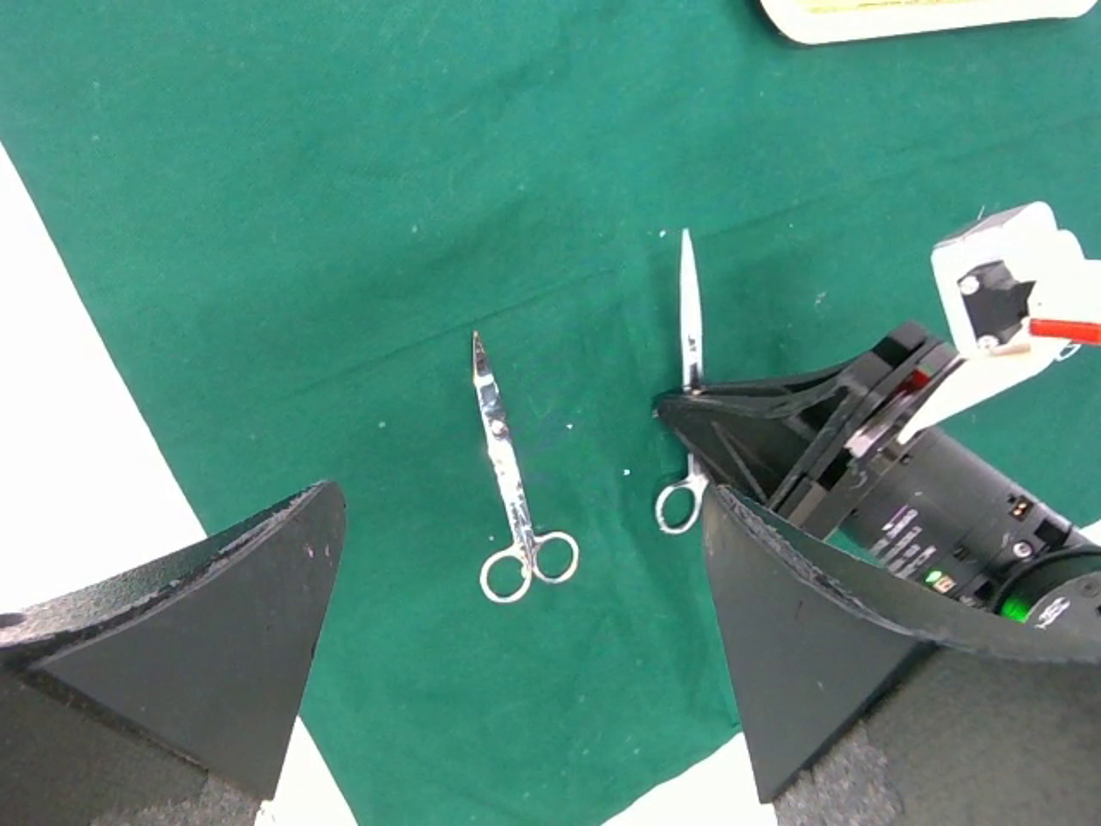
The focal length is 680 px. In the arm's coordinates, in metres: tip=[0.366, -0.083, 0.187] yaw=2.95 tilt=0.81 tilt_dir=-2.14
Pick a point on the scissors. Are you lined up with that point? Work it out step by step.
Scissors: pixel (525, 546)
Spot straight below the gripper: (407, 405)
Offset right in the image ≈ 0.057 m
Offset up in the image ≈ -0.073 m
Image right, in the arm's axes = (cos(yaw), sin(yaw)) = (cos(2.95), sin(2.95)) = (-0.982, 0.190)
Image up, in the arm's axes = (-sin(yaw), cos(yaw)) = (-0.190, -0.982)
Move = offset right × image right + offset up × image up = 0.057 × (-0.982, 0.190) + (-0.073) × (-0.190, -0.982) = (-0.042, 0.083) m
Target = tip + move = (0.366, -0.083) + (-0.042, 0.083) = (0.324, 0.000) m
Length of the move = √((-0.042)² + 0.083²) = 0.093 m
Lined up (within 0.02 m)? 0.093 ≥ 0.02, so no
